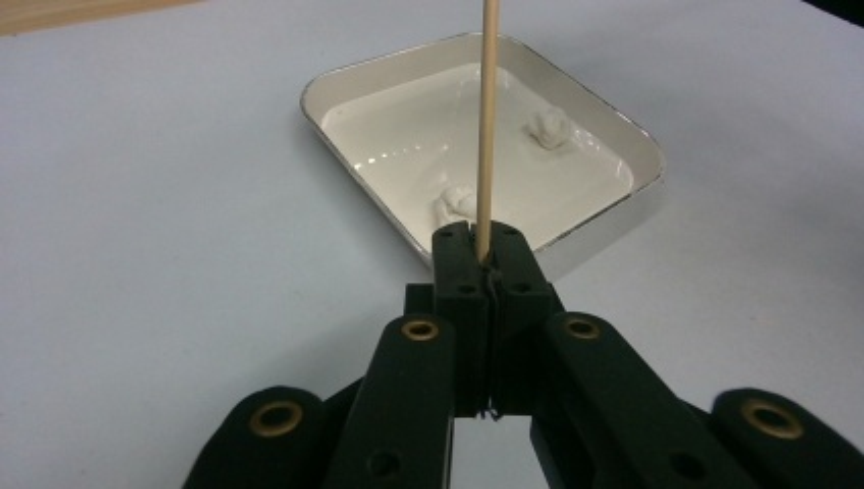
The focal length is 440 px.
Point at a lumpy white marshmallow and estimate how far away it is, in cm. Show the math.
Pixel: (551, 125)
Edge pixels: (536, 140), (565, 115)
Span in the image = sqrt((565 - 536)**2 + (140 - 115)**2) = 38 px
Physical span ~ 2.1 cm
Depth = focal length * physical span / span in the image = 440 * 2.1 / 38 = 24.3 cm
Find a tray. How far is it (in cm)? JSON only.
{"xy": [392, 106], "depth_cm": 25.4}
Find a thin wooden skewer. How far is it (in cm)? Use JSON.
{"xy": [481, 237], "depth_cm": 9.6}
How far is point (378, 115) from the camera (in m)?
0.25
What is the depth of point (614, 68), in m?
0.31
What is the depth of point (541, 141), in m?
0.24
